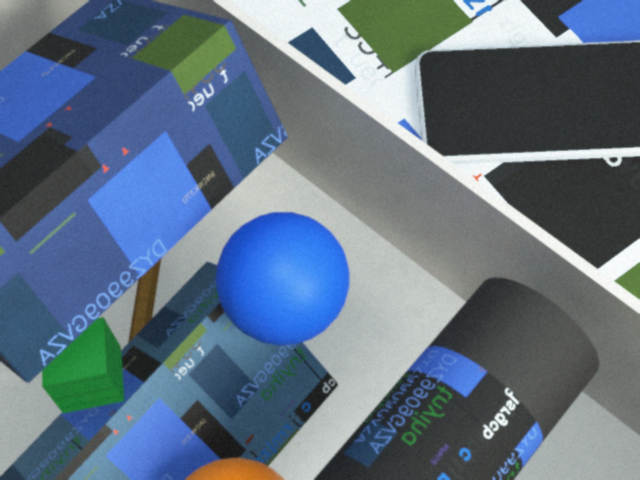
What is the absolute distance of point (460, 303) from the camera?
1.773 feet

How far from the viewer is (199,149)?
434 mm

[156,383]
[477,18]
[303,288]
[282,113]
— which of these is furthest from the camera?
[477,18]

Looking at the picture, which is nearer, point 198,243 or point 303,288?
point 303,288

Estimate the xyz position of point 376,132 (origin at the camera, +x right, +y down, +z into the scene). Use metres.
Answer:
(0.025, -0.048, 0.459)

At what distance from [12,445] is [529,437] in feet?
0.863

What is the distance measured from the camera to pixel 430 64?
0.590 metres

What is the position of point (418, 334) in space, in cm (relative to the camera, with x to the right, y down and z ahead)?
(5.1, 4.9, 53.4)

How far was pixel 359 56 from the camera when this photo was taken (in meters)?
0.603

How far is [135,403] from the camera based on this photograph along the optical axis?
1.445 feet

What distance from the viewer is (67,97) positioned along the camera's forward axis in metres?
0.427

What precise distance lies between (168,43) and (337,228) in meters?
0.166

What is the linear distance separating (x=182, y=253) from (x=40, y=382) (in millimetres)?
99

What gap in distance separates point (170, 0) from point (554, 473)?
0.301 meters

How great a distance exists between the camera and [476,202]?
1.451 feet

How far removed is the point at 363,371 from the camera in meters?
0.527

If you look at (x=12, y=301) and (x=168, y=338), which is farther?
(x=168, y=338)
